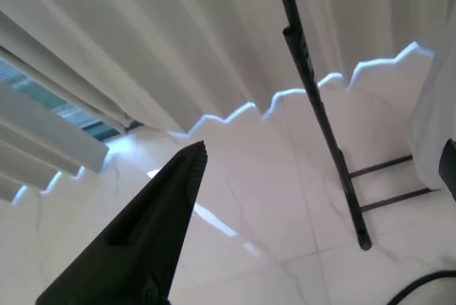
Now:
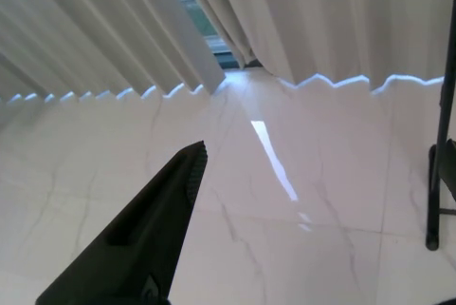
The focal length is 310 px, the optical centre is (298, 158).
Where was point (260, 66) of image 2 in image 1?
[141, 125]
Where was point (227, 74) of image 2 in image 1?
[108, 145]
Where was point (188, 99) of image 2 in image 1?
[72, 185]
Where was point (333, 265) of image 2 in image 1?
[284, 304]
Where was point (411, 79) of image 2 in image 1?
[295, 91]
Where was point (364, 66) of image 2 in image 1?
[246, 94]
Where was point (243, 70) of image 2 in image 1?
[125, 135]
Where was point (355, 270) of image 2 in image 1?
[306, 300]
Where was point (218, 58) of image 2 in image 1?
[90, 131]
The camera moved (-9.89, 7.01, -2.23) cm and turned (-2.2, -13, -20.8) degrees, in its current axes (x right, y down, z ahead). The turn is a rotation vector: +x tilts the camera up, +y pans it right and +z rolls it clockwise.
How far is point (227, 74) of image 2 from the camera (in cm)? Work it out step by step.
In image 1: (108, 145)
Lens distortion: small
With the camera's turn undone = (108, 145) rotated by (2.2, 13, 20.8) degrees = (209, 86)
Shift in x = 209 - 227 = -18 px
Pixels from centre = 209 - 298 = -89 px
Depth = (focal length × move right - pixels from centre × move ahead) / shift = (310 × (-9.89) - (-89) × (-2.23)) / (-18) = (-3065.9 - 198.47) / (-18) = -3264.37 / (-18) = 181.4 cm
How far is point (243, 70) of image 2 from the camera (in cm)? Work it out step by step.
In image 1: (125, 135)
Lens distortion: small
With the camera's turn undone = (125, 135) rotated by (2.2, 13, 20.8) degrees = (225, 82)
Shift in x = 225 - 243 = -18 px
Pixels from centre = 225 - 298 = -73 px
Depth = (focal length × move right - pixels from centre × move ahead) / shift = (310 × (-9.89) - (-73) × (-2.23)) / (-18) = (-3065.9 - 162.79) / (-18) = -3228.69 / (-18) = 179.4 cm
